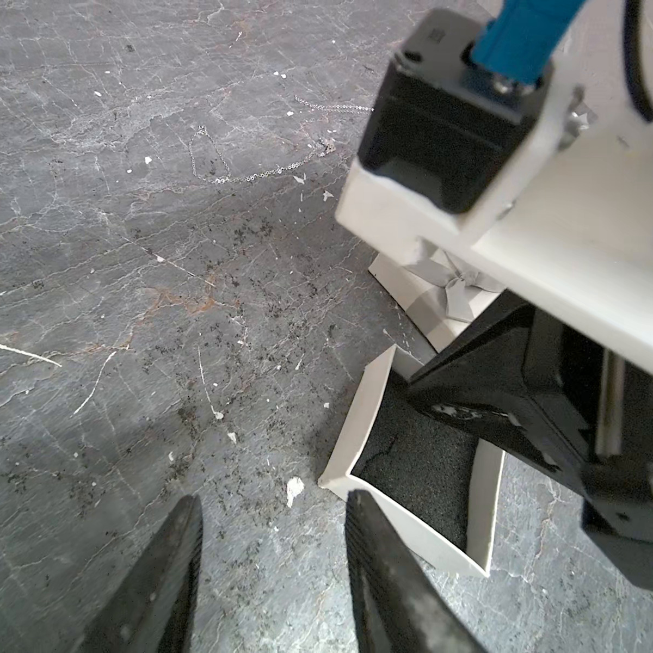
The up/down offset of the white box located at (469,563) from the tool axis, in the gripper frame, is 81mm down.
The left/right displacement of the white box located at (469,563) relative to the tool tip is 88mm right.
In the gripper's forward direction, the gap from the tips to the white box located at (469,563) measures 36mm.
